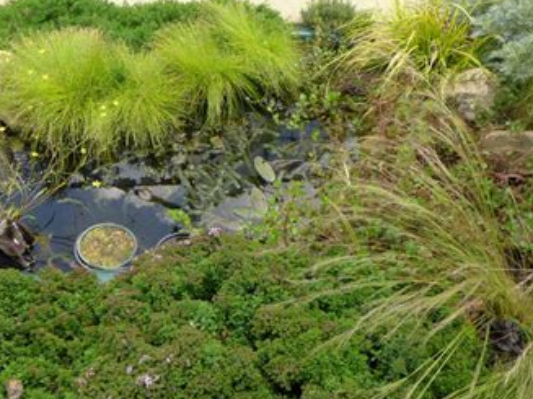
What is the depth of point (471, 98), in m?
3.680
